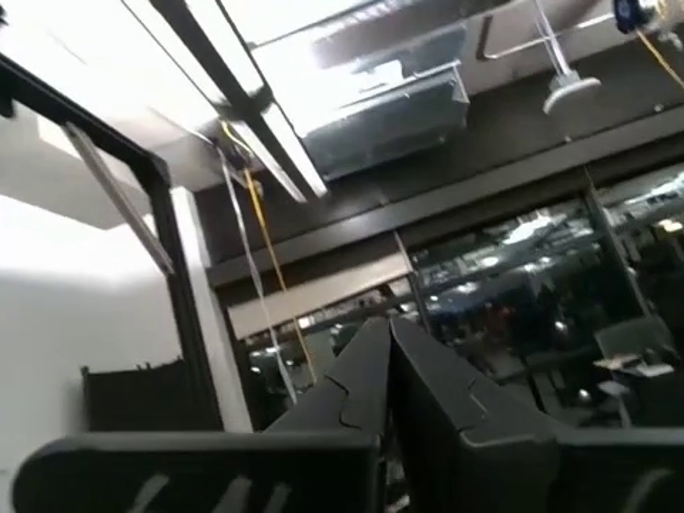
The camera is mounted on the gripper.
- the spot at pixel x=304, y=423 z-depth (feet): 0.2
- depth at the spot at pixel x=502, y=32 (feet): 11.6
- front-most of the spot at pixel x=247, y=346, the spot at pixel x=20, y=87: spot at pixel x=20, y=87
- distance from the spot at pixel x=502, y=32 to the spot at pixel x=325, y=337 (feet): 9.6
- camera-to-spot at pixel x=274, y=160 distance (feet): 7.5
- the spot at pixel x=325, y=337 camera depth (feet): 14.1
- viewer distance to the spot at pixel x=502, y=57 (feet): 12.7
